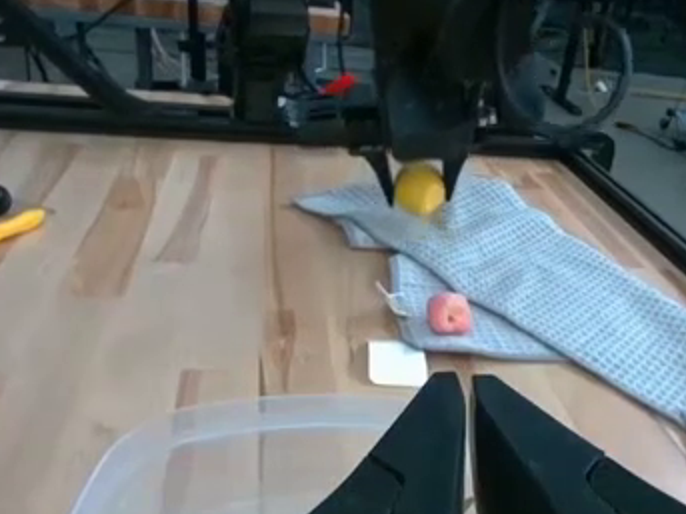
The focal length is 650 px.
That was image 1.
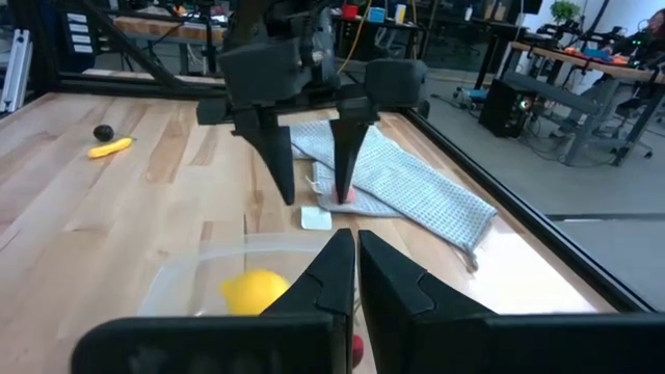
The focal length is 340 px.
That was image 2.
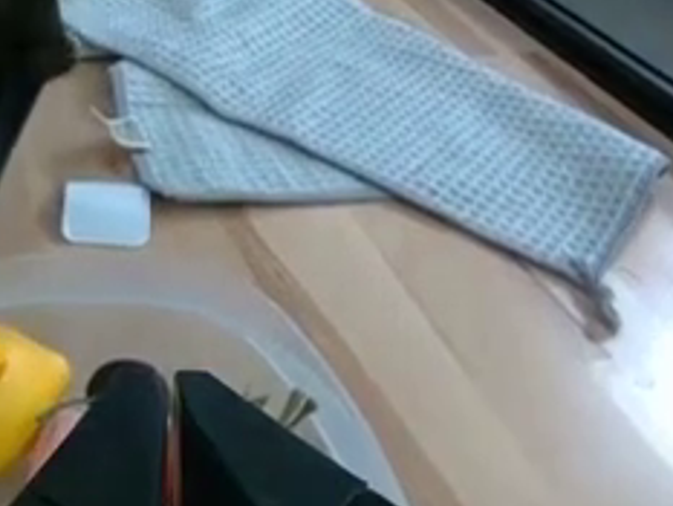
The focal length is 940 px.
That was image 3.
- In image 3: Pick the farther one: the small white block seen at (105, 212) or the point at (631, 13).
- the point at (631, 13)
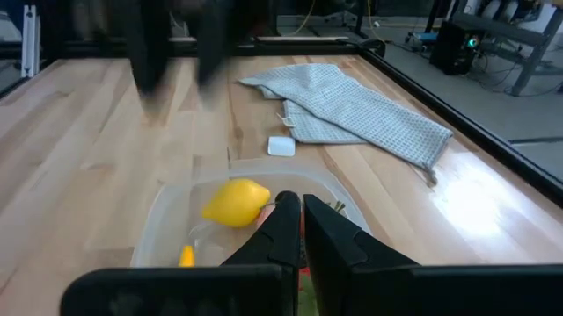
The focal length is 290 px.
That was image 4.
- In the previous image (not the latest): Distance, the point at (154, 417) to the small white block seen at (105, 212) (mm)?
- roughly 304 mm
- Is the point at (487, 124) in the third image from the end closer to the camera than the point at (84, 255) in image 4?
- no
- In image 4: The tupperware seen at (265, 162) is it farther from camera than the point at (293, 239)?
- yes
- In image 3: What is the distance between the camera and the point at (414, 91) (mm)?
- roughly 510 mm
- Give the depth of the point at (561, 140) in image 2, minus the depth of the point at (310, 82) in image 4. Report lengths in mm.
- 3013 mm
